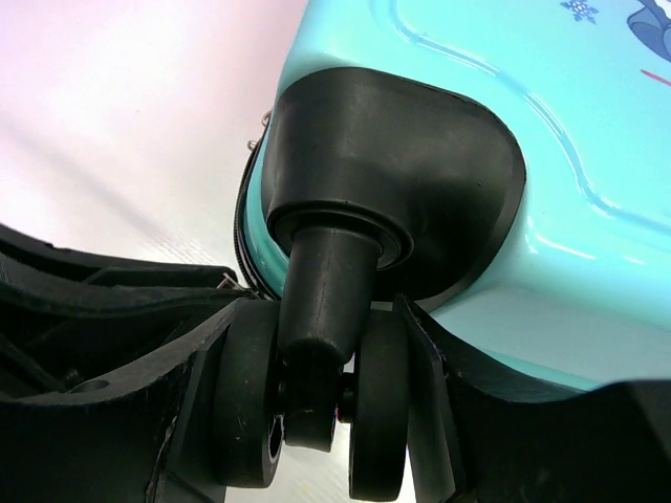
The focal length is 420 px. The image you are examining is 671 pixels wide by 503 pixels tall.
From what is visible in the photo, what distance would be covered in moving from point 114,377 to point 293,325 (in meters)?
0.040

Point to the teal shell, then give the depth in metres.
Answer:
(545, 199), 0.130 metres

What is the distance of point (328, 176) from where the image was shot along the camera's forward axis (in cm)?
10.9

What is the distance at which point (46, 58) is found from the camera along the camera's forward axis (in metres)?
0.371

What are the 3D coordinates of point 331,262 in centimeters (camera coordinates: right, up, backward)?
(-0.1, -0.2, -10.7)

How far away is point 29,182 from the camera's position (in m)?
0.331

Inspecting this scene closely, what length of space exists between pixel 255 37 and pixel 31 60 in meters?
0.203

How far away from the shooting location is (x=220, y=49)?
410 mm

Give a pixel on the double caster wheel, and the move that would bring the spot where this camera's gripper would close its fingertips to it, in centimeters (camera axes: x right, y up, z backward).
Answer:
[246, 403], offset (-1.6, -1.6, 5.1)

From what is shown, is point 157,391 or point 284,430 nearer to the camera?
point 157,391

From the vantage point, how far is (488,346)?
17.4 cm

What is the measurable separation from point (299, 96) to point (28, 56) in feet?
1.270

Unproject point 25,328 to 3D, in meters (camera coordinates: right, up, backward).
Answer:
(-0.095, -0.023, -0.125)

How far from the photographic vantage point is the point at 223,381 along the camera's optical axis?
101 mm

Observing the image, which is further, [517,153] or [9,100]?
[9,100]

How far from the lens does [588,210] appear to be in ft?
0.430

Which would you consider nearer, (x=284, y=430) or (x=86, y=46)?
(x=284, y=430)

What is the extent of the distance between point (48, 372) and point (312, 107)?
0.379 ft

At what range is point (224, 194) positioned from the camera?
36.0cm
